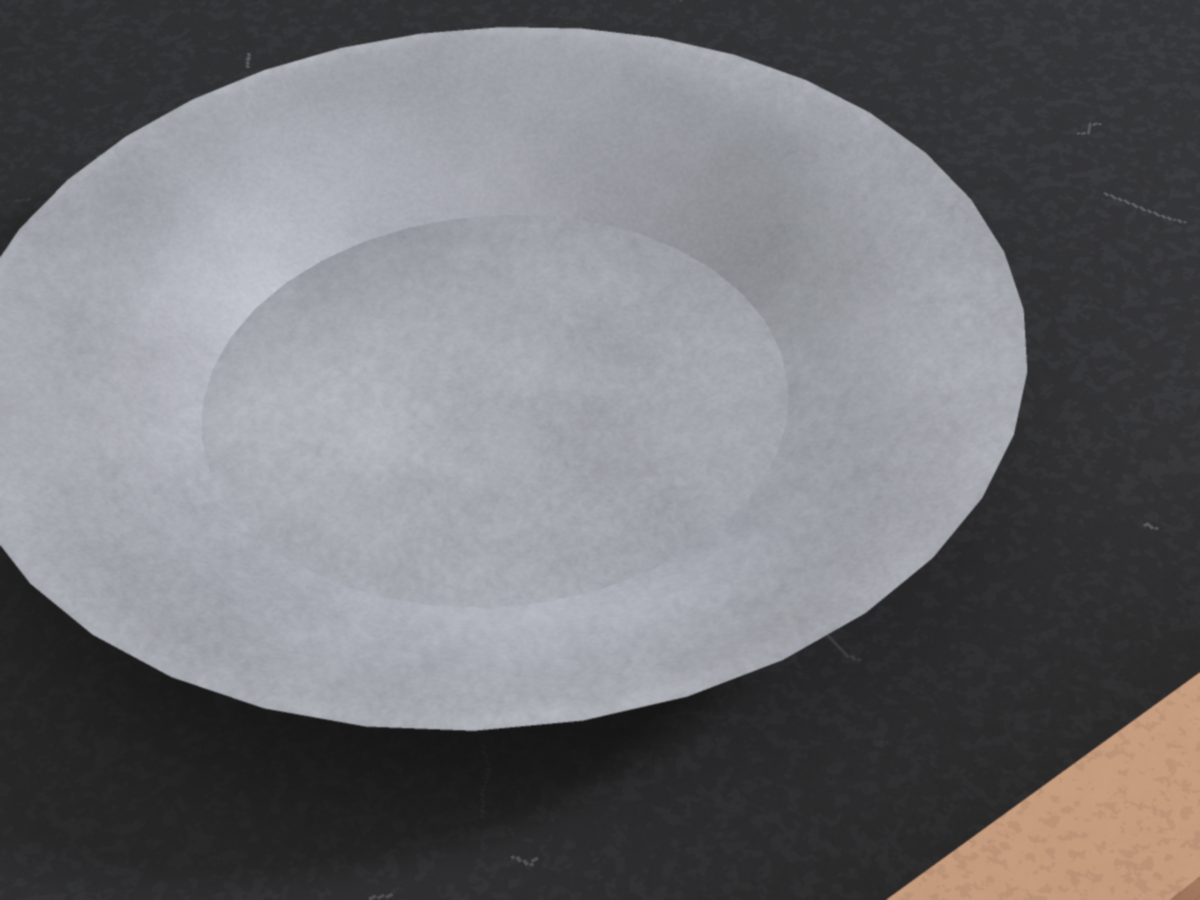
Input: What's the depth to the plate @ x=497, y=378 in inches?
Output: around 16.5 inches
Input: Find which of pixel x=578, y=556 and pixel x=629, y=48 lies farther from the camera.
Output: pixel x=629, y=48
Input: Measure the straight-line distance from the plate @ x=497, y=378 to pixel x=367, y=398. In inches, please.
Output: around 0.8 inches
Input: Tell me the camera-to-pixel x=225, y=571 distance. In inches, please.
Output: around 15.1 inches
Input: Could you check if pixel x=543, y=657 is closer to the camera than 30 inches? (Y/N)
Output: Y
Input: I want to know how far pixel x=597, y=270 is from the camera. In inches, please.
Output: around 17.3 inches
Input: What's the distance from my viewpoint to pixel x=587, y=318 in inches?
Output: around 16.9 inches
